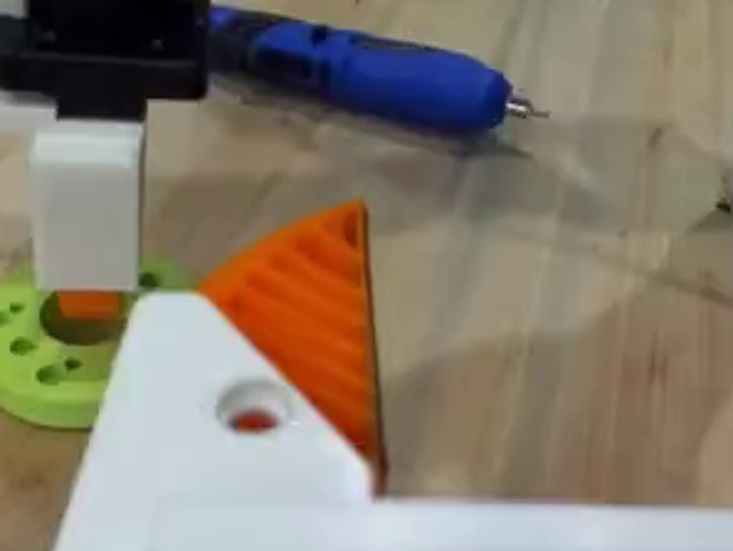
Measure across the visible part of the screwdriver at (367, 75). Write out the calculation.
Actual size: about 4.7 cm
Endpoints: (360, 115), (376, 35)
Size in pixels = sqrt((376 - 360)^2 + (115 - 35)^2) = 82 px
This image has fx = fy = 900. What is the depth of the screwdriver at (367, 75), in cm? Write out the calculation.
Distance from the camera = focal length * actual size / size in pixels = 900 * 4.7 / 82 = 51.6 cm
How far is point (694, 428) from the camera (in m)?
0.366
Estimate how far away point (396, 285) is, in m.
0.417
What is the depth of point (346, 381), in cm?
12.0
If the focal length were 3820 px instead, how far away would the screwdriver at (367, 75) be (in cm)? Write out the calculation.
Distance from the camera = focal length * actual size / size in pixels = 3820 * 4.7 / 82 = 219.0 cm
